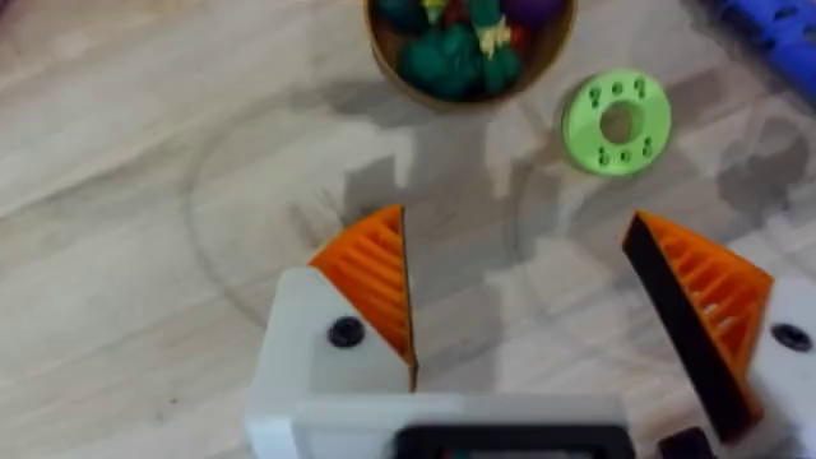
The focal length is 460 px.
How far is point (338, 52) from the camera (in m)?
0.407
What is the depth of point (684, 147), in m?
0.424
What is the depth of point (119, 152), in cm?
40.0
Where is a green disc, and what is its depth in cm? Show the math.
Location: (625, 89)
Opposite edges: (562, 123), (671, 123)
Span in the image = 671 - 562 = 109 px
Physical span: about 9.7 cm
Depth = focal length * physical span / span in the image = 460 * 9.7 / 109 = 40.9 cm
